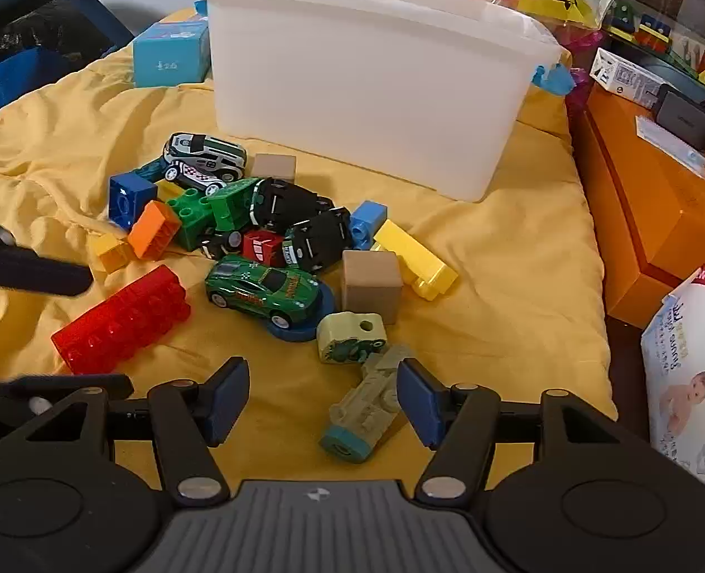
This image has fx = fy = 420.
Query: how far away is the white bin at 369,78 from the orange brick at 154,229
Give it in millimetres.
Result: 173 millimetres
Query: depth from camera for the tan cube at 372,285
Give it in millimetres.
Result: 205 millimetres
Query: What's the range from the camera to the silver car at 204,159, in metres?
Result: 0.274 metres
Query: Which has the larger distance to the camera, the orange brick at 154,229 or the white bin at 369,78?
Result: the white bin
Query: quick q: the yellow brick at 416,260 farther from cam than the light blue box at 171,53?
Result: no
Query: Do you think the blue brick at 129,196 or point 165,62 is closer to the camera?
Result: the blue brick at 129,196
